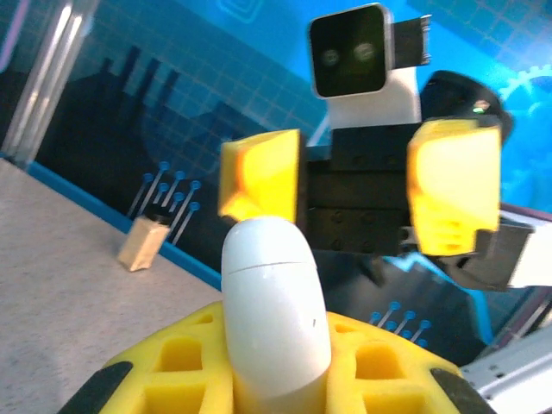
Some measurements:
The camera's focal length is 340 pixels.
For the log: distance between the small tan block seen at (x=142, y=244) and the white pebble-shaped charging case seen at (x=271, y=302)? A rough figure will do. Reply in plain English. In the real scene, the small tan block seen at (x=142, y=244) and the white pebble-shaped charging case seen at (x=271, y=302) are separated by 496 millimeters, point to point.
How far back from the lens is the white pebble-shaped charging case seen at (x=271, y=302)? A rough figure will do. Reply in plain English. The distance between the camera and the white pebble-shaped charging case seen at (x=271, y=302) comes out to 60 millimeters.
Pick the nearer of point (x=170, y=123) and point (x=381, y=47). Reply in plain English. Between point (x=170, y=123) and point (x=381, y=47), the one closer to the camera is point (x=381, y=47).
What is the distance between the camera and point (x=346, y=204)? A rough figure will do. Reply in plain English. In this image, the depth of point (x=346, y=204) is roughly 184 millimeters.
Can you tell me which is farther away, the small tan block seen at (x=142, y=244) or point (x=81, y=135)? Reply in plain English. Given the small tan block seen at (x=142, y=244) and point (x=81, y=135), the farther one from the lens is point (x=81, y=135).
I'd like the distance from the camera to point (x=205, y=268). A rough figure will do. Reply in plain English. In this image, the depth of point (x=205, y=268) is roughly 684 millimeters.
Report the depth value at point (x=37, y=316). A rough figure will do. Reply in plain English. Seen from the camera, point (x=37, y=316) lies at a depth of 366 millimeters.
